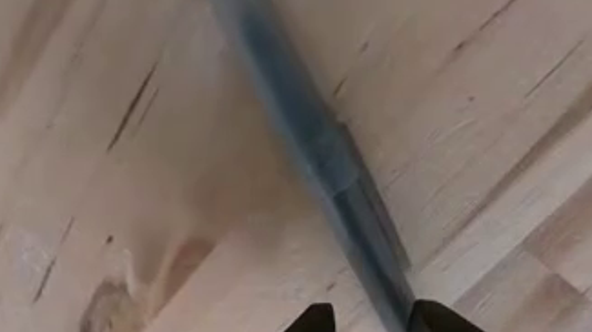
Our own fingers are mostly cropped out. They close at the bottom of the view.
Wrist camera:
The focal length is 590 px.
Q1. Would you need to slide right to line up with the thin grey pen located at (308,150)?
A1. No

